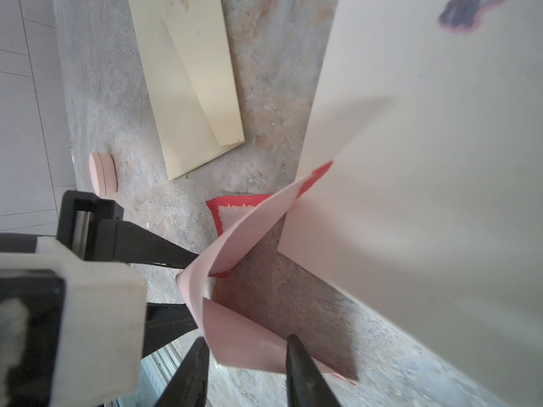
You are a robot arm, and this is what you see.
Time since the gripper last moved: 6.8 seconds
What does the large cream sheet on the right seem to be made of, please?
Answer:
It seems to be made of paper or thin card.
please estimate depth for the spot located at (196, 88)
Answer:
roughly 16 cm
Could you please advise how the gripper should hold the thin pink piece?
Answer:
Gently, to avoid creasing it
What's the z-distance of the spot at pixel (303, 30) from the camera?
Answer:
roughly 11 cm
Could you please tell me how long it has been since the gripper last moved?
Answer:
It has been 6.8 seconds since the gripper last moved.
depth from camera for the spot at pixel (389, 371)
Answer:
roughly 11 cm
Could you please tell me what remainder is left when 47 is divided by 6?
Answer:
A remainder of 5
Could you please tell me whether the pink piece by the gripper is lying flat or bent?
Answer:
It is bent
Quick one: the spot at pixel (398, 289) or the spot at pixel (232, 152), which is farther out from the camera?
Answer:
the spot at pixel (232, 152)
